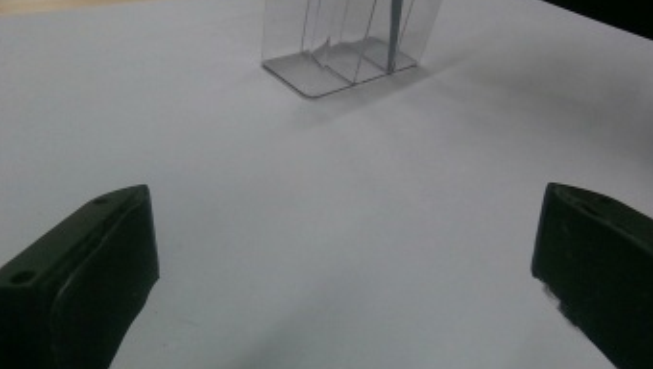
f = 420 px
Input: Given 70cm, is the surface at 35,8 nearer the camera than that? Return a boolean.
Output: true
Input: Do you think the surface at 467,98 or the surface at 102,129 is closer to the camera?
Output: the surface at 102,129
Input: Which is closer to where the photo was taken from, the surface at 621,156 or the surface at 438,289?
Output: the surface at 438,289
Input: What's the distance to the surface at 548,308 from the camera position?
Output: ~18.9cm
Input: Depth to the surface at 292,246, please.
Output: ~18.6cm
